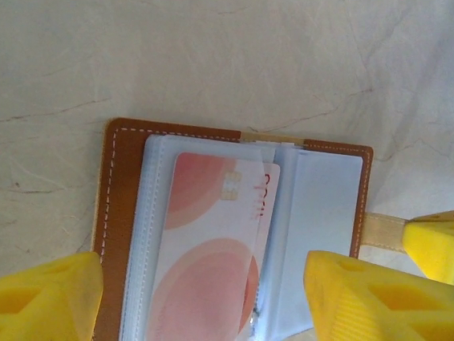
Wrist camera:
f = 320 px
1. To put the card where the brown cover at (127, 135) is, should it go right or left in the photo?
left
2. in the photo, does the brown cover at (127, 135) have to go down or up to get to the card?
down
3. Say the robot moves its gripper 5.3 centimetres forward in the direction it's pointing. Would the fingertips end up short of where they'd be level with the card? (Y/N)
N.
